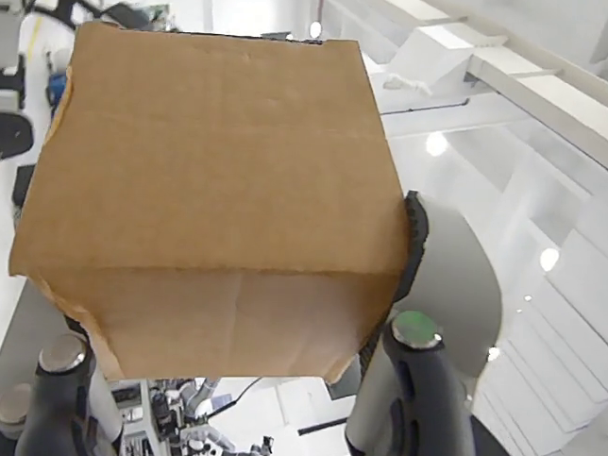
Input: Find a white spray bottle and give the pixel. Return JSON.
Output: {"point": null}
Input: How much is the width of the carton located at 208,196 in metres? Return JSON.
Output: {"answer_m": 0.078}
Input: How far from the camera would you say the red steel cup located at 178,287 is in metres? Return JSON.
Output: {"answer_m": null}
